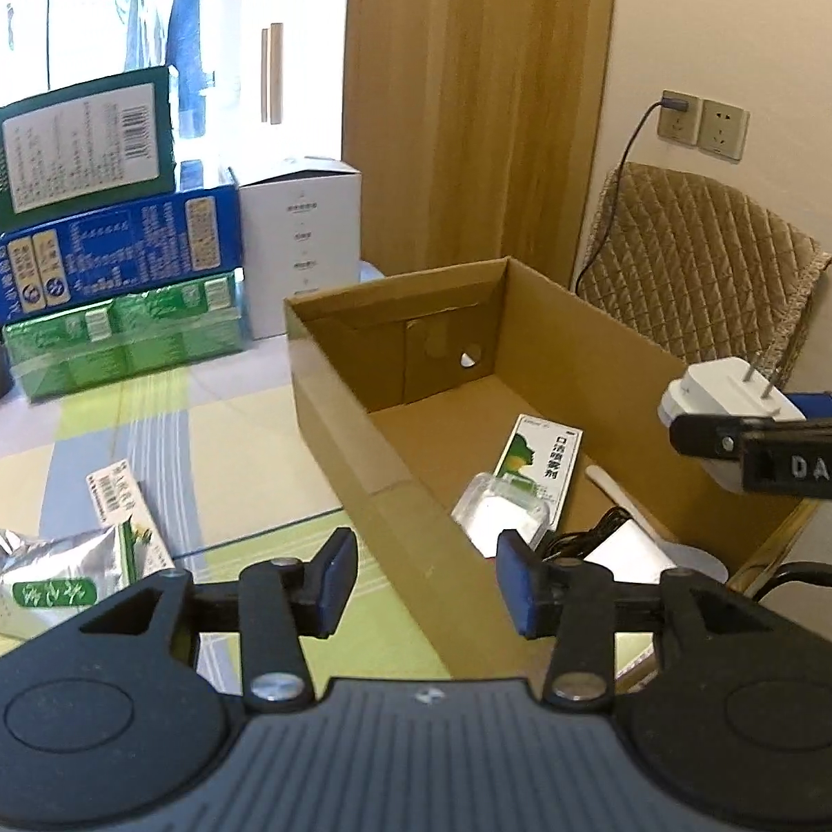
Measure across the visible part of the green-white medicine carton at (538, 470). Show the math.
True span ≈ 5.7 cm
Endpoints: (499, 459), (571, 480)
Apparent span = √((571 - 499)² + (480 - 459)²) = 75 px
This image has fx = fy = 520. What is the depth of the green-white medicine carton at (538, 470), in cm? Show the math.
Distance from the camera = focal length × true span / apparent span = 520 × 5.7 / 75 = 39.5 cm
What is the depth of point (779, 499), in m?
0.271
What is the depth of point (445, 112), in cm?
68.5
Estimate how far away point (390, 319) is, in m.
0.419
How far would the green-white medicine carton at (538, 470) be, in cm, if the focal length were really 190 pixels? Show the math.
Distance from the camera = focal length × true span / apparent span = 190 × 5.7 / 75 = 14.4 cm
